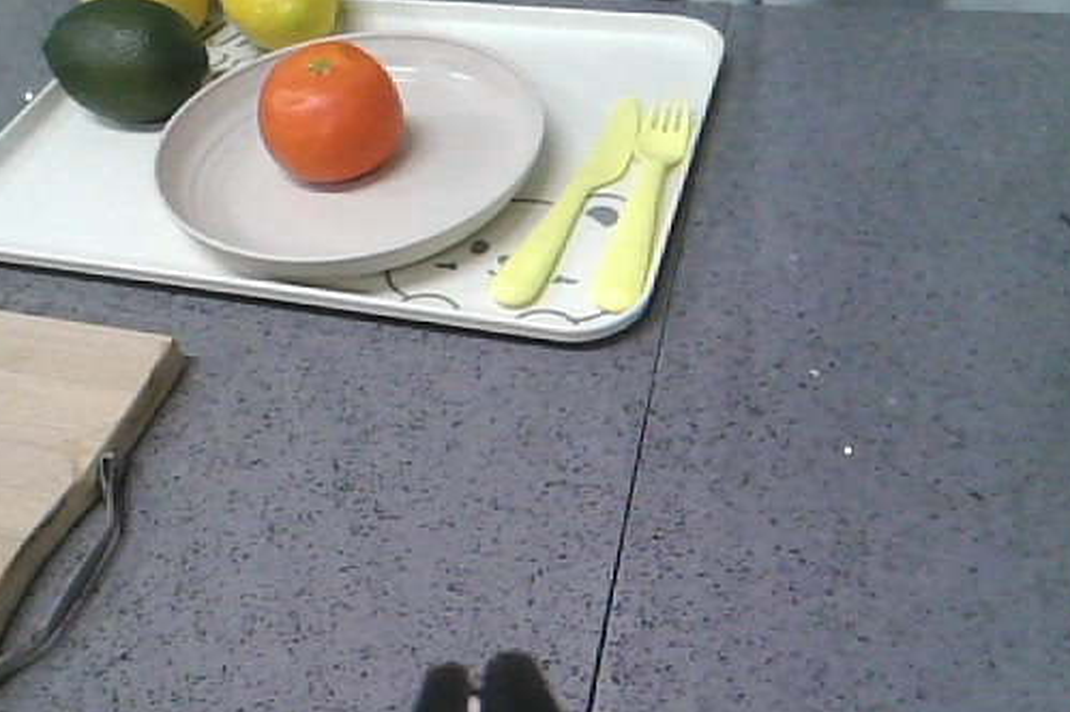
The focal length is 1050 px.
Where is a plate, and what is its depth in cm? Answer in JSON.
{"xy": [472, 110], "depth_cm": 58.2}
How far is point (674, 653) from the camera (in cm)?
35.9
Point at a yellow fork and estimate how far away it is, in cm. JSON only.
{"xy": [663, 138], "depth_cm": 53.7}
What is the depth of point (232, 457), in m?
0.44
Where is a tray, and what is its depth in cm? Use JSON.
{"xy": [58, 191], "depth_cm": 56.8}
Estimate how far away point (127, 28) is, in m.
0.56
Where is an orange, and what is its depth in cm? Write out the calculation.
Position in the image: (331, 112)
Opposite edges: (261, 135), (395, 90)
Size in the image = sqrt((395 - 261)^2 + (135 - 90)^2) = 141 px
Actual size: about 6.9 cm
Distance from the camera = focal length * actual size / size in the image = 1050 * 6.9 / 141 = 51.4 cm
